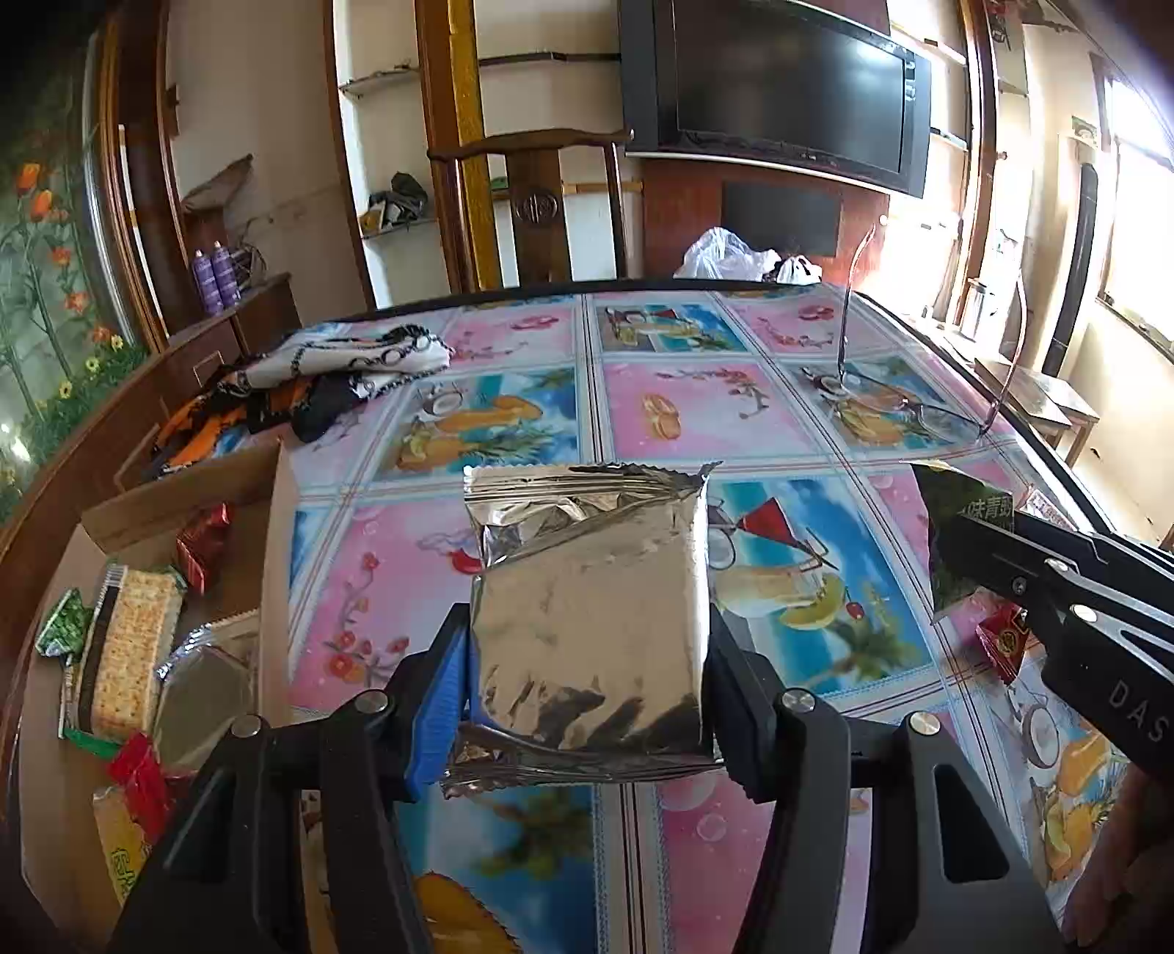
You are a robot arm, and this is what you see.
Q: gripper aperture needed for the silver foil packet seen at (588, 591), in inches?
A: Somewhere near 2 inches.
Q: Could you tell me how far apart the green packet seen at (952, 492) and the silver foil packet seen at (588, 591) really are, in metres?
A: Roughly 0.13 metres.
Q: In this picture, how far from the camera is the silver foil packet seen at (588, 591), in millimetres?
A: 103 millimetres from the camera.
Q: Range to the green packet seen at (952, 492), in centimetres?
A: Approximately 12 centimetres.
